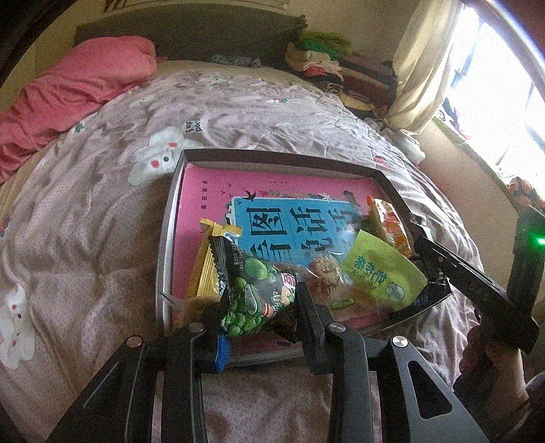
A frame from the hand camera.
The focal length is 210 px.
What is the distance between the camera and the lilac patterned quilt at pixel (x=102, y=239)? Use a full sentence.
The lilac patterned quilt at pixel (x=102, y=239) lies at roughly 15.7 cm from the camera.
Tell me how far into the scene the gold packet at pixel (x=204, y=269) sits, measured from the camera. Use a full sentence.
Seen from the camera, the gold packet at pixel (x=204, y=269) lies at a depth of 15.1 cm.
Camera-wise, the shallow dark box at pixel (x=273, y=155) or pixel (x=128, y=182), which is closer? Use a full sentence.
Checking the shallow dark box at pixel (x=273, y=155) against pixel (x=128, y=182), the one with less depth is pixel (x=128, y=182).
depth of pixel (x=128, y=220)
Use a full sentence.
Looking through the camera, pixel (x=128, y=220) is about 17.4 cm away.
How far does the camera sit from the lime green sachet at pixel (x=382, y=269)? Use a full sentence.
The z-distance from the camera to the lime green sachet at pixel (x=382, y=269) is 15.6 cm.
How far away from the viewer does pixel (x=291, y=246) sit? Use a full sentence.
In this image, the depth of pixel (x=291, y=246) is roughly 20.8 cm.
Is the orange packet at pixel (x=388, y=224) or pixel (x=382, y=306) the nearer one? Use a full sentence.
From the camera's viewpoint, the closer of the orange packet at pixel (x=388, y=224) and pixel (x=382, y=306) is pixel (x=382, y=306).
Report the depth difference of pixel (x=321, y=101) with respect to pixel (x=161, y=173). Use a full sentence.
The extra depth of pixel (x=321, y=101) over pixel (x=161, y=173) is 50.0 cm.
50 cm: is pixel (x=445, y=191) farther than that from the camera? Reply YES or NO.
YES.
